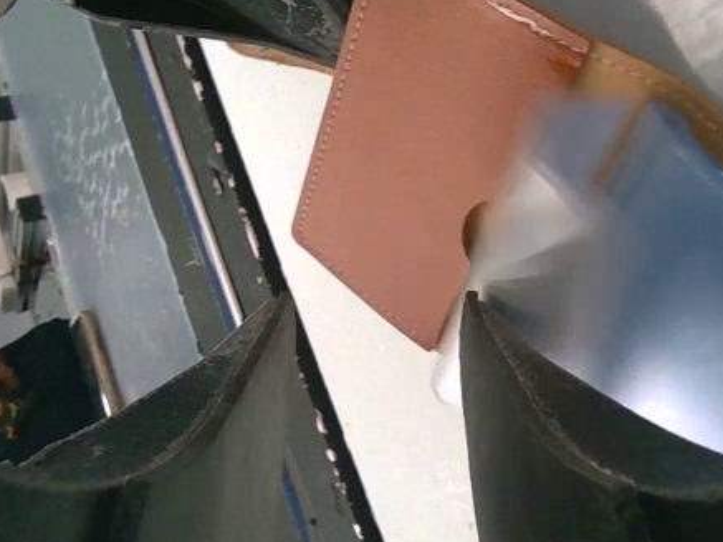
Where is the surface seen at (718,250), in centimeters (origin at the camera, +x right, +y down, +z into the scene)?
(6.2, -0.4, 12.1)

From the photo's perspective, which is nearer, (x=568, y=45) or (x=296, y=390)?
(x=568, y=45)

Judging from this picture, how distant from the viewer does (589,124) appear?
0.445ft

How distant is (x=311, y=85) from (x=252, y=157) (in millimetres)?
67

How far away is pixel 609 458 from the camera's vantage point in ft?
0.237

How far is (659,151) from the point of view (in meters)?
0.126

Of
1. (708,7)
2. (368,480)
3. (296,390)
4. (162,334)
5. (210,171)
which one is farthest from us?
(162,334)

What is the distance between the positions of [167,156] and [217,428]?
0.325 m

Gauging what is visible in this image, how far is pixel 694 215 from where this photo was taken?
0.406 feet

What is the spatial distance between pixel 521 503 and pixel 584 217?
7.0 centimetres

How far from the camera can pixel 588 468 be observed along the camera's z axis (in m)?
0.067

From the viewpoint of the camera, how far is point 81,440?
81mm

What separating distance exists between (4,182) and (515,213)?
0.865 meters

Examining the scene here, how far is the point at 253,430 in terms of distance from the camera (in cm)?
10.1

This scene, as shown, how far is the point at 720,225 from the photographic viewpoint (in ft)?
0.396

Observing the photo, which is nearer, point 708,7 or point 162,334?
point 708,7

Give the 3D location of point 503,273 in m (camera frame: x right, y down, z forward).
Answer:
(0.031, 0.000, 0.155)

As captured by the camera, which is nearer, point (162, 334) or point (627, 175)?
point (627, 175)

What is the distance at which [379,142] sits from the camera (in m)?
0.180

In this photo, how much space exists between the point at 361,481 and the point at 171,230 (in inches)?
7.51

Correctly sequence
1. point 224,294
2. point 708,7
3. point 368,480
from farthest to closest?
point 224,294
point 368,480
point 708,7

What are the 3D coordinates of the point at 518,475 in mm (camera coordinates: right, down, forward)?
(19, 25, 87)
